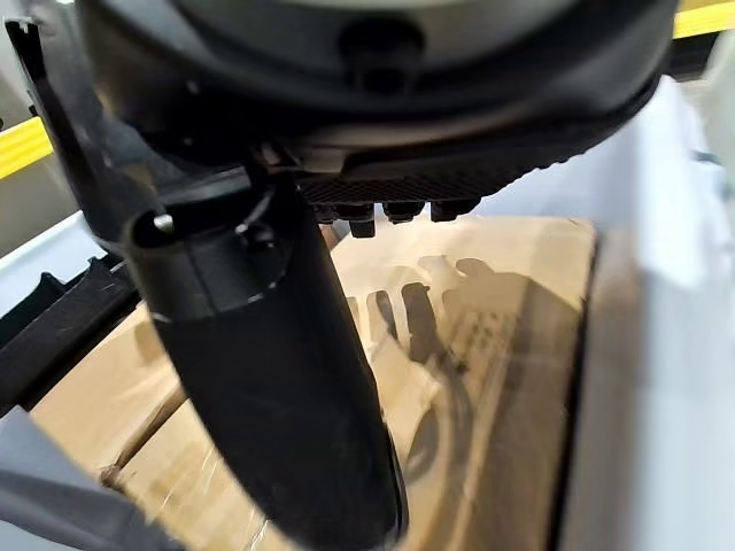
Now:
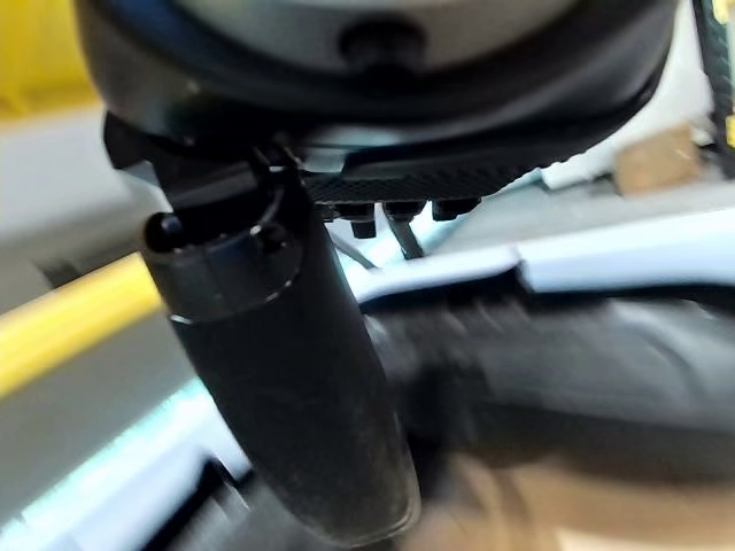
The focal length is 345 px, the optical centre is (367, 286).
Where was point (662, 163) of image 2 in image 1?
hidden
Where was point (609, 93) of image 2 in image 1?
on the gripper
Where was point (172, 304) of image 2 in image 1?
on the gripper
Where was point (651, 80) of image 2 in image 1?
on the gripper
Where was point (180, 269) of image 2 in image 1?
on the gripper
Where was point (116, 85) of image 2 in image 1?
on the gripper
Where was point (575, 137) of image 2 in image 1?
on the gripper
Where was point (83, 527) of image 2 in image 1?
out of view
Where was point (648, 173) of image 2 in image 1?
hidden
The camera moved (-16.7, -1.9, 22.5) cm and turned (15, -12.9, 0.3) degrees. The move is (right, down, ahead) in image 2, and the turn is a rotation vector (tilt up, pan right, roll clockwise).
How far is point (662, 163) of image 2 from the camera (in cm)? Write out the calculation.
Same point in image 1: hidden, so can't triangulate
Estimated depth ≈ 123.4 cm
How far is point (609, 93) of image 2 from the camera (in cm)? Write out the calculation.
Same point in image 1: it moves with the camera, so can't triangulate
Estimated depth ≈ 6.0 cm
